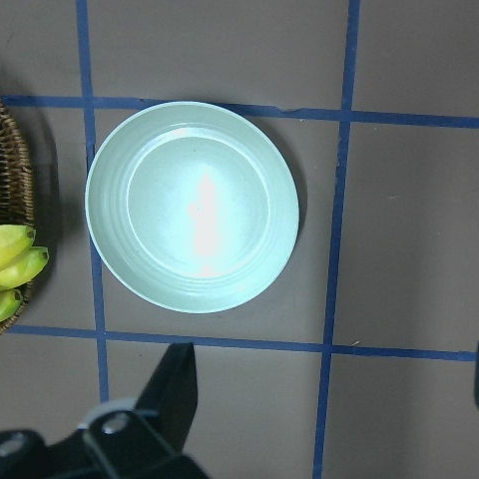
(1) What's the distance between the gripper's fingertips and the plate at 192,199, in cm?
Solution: about 31.6 centimeters
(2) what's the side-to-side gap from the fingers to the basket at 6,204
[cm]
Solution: left 30.0 centimeters
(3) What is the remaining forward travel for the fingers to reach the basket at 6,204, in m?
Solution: about 0.288 meters
